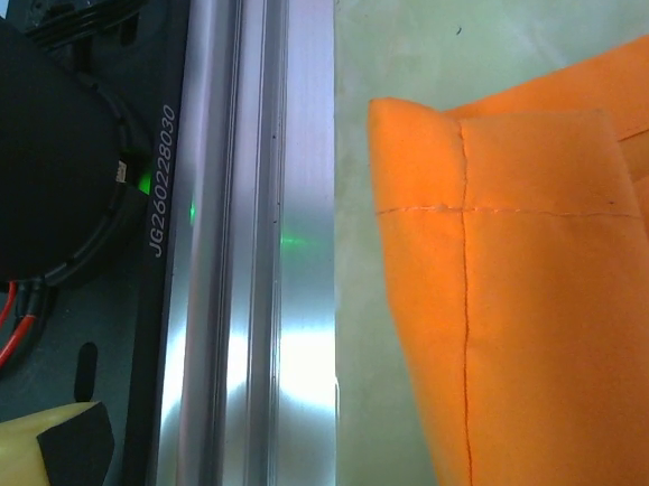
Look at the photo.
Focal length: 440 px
Is the metal rail at (258, 260) sitting left or right of the fingertips?
left

Forward distance along the gripper's pointing direction, fingertips to the metal rail at (258, 260)? (in m) A rough figure will do. Just the number.
0.04

